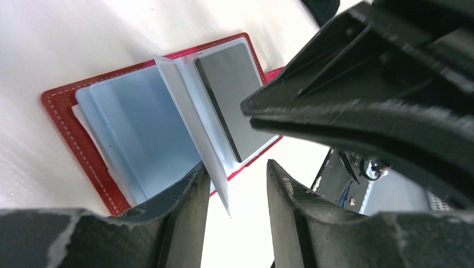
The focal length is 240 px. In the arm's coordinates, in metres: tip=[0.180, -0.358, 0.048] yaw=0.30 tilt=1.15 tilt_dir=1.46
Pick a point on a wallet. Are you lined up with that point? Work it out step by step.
Wallet: at (148, 119)
Spot straight below the gripper: (202, 164)
Error right in the image ≈ -0.046 m
Error up in the image ≈ 0.028 m
Image right, in the arm's axes = (cos(yaw), sin(yaw)) = (cos(0.30), sin(0.30)) = (0.955, 0.296)
Image up, in the arm's axes = (-sin(yaw), cos(yaw)) = (-0.296, 0.955)
Move = error right * image right + error up * image up = -0.046 * (0.955, 0.296) + 0.028 * (-0.296, 0.955) = (-0.052, 0.013) m
Goal = tip + move = (0.180, -0.358) + (-0.052, 0.013) = (0.128, -0.345) m
Length of the move = sqrt((-0.052)^2 + 0.013^2) = 0.054 m
Lined up (within 0.02 m)? 0.054 >= 0.02, so no
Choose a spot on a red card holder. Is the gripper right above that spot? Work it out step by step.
Red card holder: at (58, 97)
Spot straight below the gripper: (202, 164)
Error right in the image ≈ -0.090 m
Error up in the image ≈ 0.035 m
Image right, in the arm's axes = (cos(yaw), sin(yaw)) = (cos(0.30), sin(0.30)) = (0.955, 0.296)
Image up, in the arm's axes = (-sin(yaw), cos(yaw)) = (-0.296, 0.955)
Move = error right * image right + error up * image up = -0.090 * (0.955, 0.296) + 0.035 * (-0.296, 0.955) = (-0.096, 0.007) m
Goal = tip + move = (0.180, -0.358) + (-0.096, 0.007) = (0.084, -0.351) m
Length of the move = sqrt((-0.096)^2 + 0.007^2) = 0.096 m
Lined up (within 0.02 m)? 0.096 >= 0.02, so no
